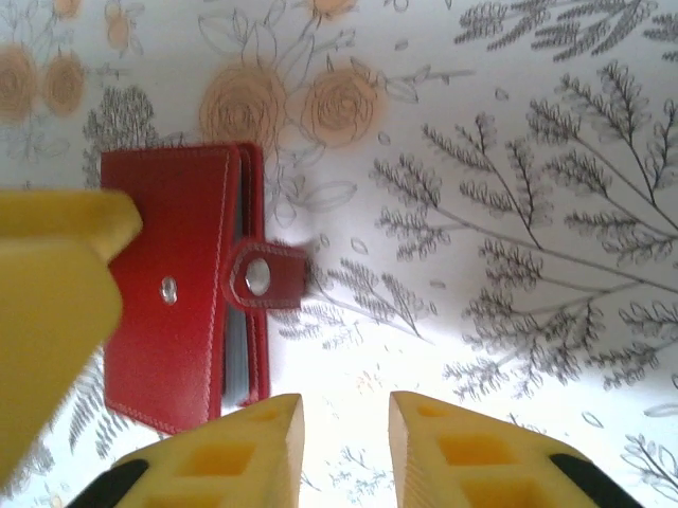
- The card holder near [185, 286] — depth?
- 5.6 inches
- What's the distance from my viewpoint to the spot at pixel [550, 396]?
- 4.8 inches
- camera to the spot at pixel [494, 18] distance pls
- 4.8 inches
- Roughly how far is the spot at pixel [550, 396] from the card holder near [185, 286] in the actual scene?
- 4.8 inches
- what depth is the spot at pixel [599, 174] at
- 4.5 inches
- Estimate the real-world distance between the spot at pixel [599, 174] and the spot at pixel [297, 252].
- 3.7 inches
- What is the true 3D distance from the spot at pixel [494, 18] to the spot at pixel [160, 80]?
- 5.2 inches
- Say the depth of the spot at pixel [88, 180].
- 7.7 inches
